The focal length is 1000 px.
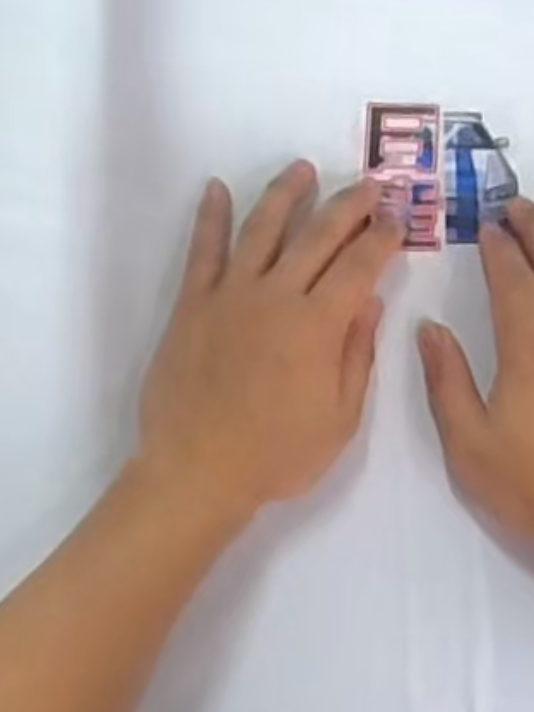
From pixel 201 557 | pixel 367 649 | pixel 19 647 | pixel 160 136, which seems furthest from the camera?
pixel 160 136

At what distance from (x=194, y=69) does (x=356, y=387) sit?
187mm

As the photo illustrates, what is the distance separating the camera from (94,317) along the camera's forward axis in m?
0.505

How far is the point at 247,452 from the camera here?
431mm

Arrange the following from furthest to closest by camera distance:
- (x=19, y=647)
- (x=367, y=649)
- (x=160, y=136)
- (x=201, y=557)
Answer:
1. (x=160, y=136)
2. (x=367, y=649)
3. (x=201, y=557)
4. (x=19, y=647)

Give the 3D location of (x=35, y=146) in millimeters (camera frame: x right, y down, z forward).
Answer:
(-112, -100, 529)

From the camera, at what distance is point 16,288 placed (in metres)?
0.510

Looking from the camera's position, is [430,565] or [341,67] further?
[341,67]

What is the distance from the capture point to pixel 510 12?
54.5 cm

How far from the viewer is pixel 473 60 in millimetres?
536

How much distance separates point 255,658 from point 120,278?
0.631 ft

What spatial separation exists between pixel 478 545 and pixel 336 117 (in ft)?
0.741

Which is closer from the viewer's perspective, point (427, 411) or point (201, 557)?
point (201, 557)

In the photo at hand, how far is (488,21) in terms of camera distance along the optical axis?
543 mm

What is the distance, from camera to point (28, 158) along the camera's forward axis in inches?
20.75

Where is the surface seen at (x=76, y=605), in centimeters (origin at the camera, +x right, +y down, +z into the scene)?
(-7.2, 9.4, 37.6)

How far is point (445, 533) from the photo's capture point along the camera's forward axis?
18.36 inches

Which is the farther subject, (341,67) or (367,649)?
(341,67)

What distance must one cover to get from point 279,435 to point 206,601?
9.1 centimetres

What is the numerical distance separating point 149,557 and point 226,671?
91mm

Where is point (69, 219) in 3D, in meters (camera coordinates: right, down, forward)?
(-0.095, -0.064, 0.518)

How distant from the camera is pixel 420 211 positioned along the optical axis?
51.2 cm

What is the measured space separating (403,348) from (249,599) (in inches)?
5.57
